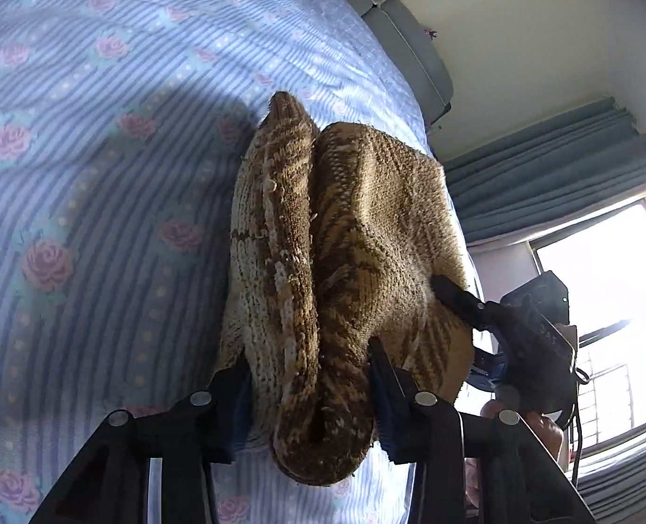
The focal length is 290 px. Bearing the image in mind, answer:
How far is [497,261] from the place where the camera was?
5.843ft

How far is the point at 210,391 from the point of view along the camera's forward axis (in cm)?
7.9

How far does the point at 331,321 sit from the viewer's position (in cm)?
10.9

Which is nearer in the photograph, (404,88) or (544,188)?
(404,88)

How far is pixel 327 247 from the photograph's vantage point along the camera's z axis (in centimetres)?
12.9

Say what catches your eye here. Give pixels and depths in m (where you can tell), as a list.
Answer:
- window (616, 283)
- striped bedsheet (83, 236): 0.084 m
- knitted garment (340, 259): 0.127 m

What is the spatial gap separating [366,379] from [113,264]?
0.109m

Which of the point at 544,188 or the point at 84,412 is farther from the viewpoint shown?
the point at 544,188

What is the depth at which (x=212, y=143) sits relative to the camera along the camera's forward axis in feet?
0.506

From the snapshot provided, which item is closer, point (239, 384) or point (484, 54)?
point (239, 384)

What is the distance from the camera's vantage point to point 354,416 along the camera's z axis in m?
0.088

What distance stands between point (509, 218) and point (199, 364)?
216.3cm

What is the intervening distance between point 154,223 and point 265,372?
0.272ft

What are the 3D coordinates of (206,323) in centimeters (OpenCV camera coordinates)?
(-5.4, 2.8, 12.2)

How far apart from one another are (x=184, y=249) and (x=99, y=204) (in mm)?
47

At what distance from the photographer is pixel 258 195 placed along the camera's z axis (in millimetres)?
114

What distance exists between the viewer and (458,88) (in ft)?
5.868

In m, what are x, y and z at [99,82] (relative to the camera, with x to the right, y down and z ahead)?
(-0.119, -0.099, 0.096)
